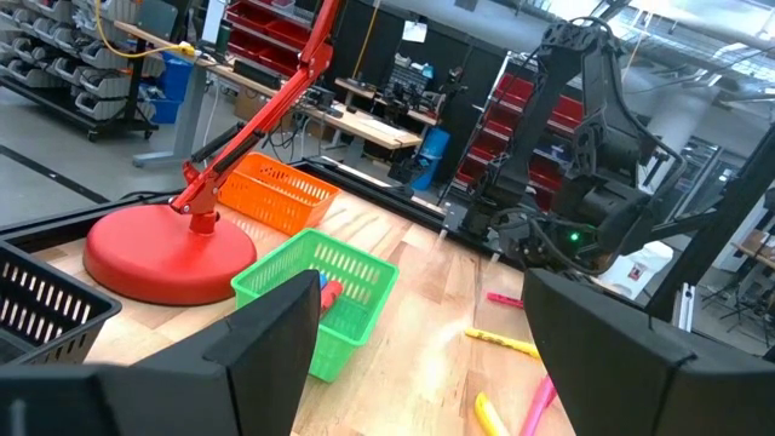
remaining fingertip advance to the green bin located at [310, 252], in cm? Looks like 30.2 centimeters.
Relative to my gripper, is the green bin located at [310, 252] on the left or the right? From what I can see, left.
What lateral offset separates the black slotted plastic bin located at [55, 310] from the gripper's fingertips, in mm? Looks like 226 millimeters left.
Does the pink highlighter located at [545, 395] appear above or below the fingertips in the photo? In the photo, the pink highlighter located at [545, 395] is below the fingertips.
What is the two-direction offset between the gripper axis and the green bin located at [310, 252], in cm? Move the gripper 10.0 centimeters left and 12.6 centimeters down.
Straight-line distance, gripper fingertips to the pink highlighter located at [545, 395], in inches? Distance is 14.7 inches.
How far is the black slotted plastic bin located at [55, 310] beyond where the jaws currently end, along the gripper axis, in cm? About 11.7 centimeters, forward only.
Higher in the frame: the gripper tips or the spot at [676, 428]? In the frame, the gripper tips appear higher than the spot at [676, 428].
